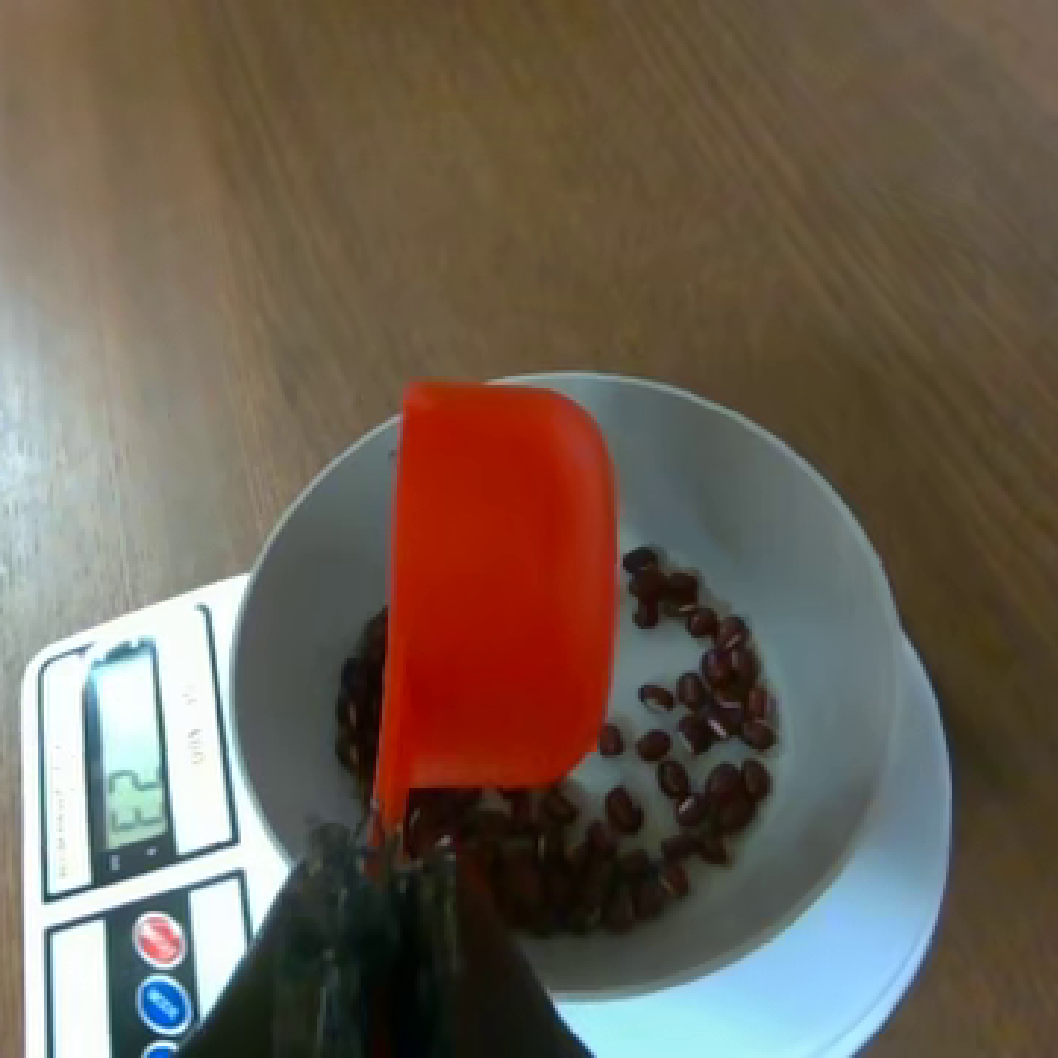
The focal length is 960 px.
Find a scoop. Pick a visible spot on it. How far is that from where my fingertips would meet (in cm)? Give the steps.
Where the fingertips would meet: pixel (398, 878), depth ≈ 9.5 cm
Scoop: pixel (504, 553), depth ≈ 9.8 cm
Forward = object depth - fingertip depth = 9.8 - 9.5 = 0.3 cm
Right of the fingertips ≈ 1.1 cm
Down from the fingertips ≈ -3.2 cm
Distance = √(forward² + right² + down²) = √(0.3² + 1.1² + (-3.2)²) = 3.4 cm
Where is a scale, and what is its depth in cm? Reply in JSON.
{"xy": [157, 865], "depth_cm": 23.6}
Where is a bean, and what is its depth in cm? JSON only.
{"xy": [674, 780], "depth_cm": 19.6}
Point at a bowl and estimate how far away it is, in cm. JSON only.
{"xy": [724, 498], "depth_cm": 19.8}
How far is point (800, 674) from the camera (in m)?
0.19
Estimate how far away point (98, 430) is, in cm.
33.6
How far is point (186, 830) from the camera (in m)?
0.24
